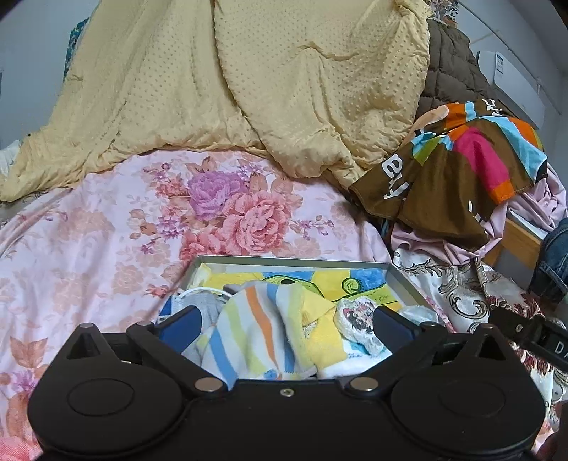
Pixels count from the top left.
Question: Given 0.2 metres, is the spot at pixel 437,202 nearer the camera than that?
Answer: No

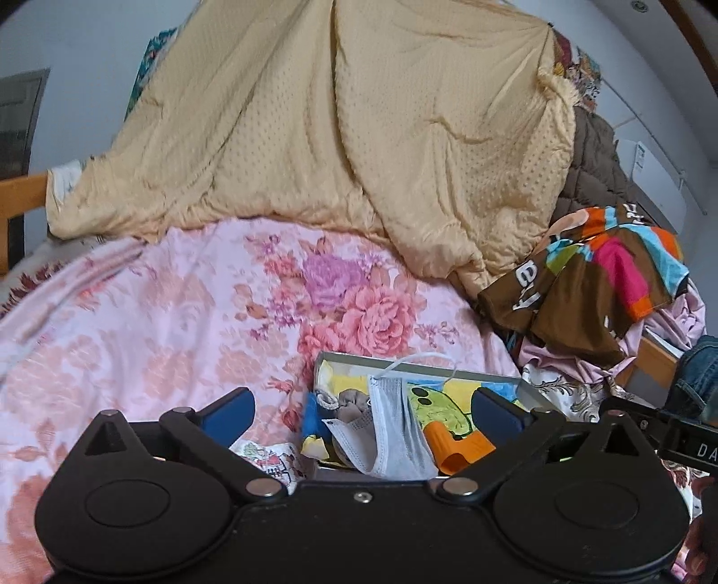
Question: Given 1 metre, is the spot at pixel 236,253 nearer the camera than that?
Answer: Yes

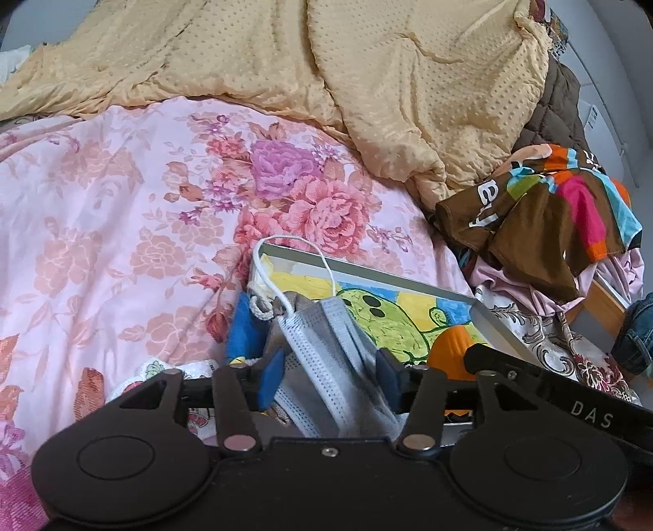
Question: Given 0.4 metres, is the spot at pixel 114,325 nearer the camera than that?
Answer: Yes

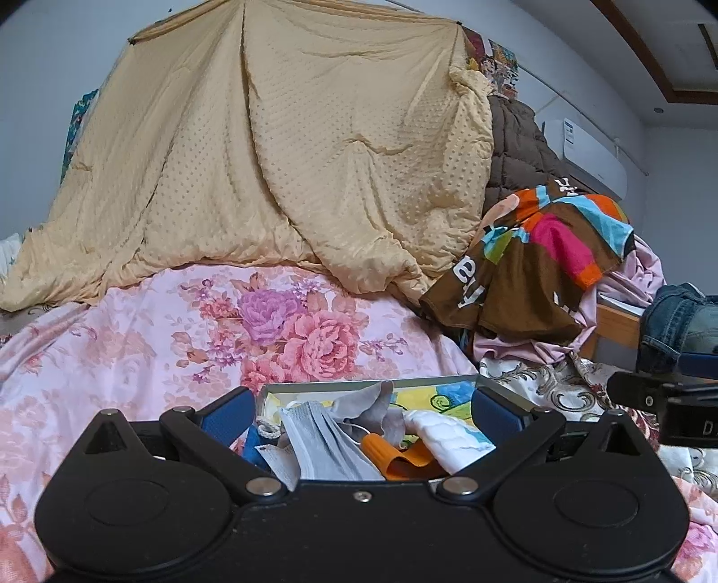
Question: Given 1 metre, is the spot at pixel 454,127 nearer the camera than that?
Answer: Yes

